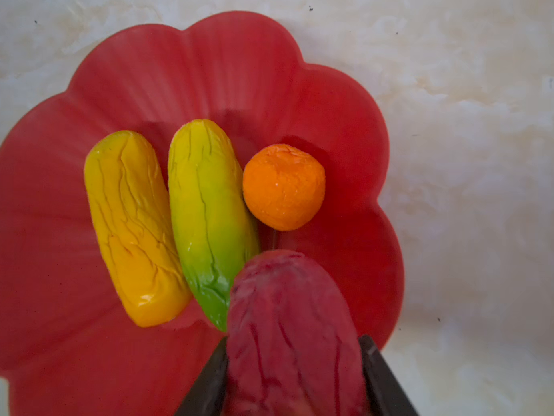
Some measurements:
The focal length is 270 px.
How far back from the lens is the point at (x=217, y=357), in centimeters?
8.5 centimeters from the camera.
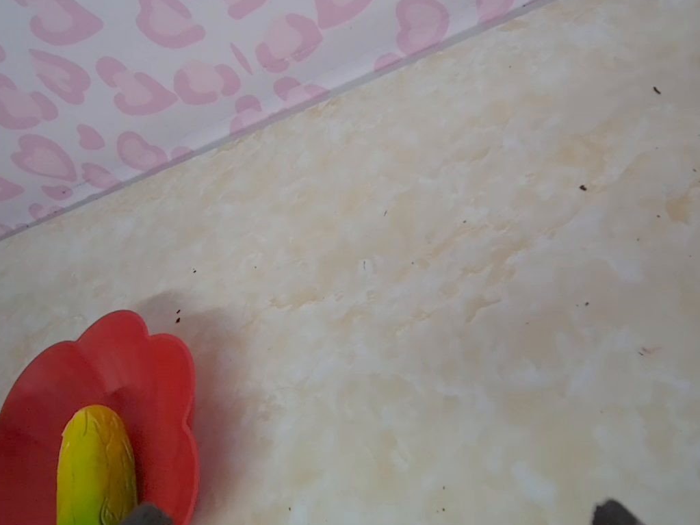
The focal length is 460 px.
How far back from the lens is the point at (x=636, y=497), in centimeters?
22.9 centimeters from the camera.
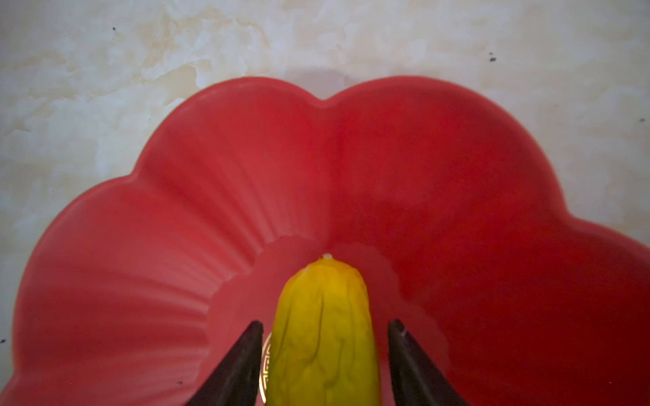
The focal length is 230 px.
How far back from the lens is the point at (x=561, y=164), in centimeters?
11.6 centimeters from the camera.
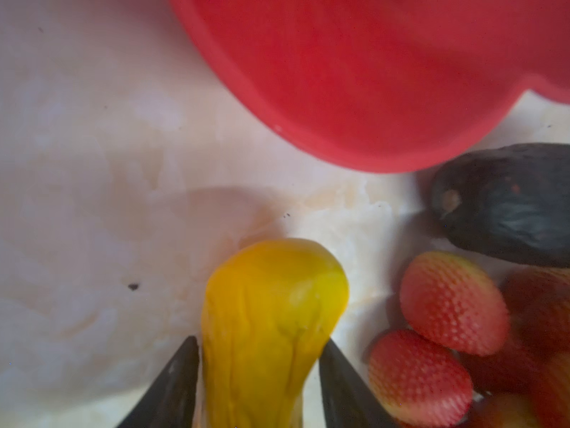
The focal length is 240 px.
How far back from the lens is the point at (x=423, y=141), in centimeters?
5.9 centimeters from the camera.
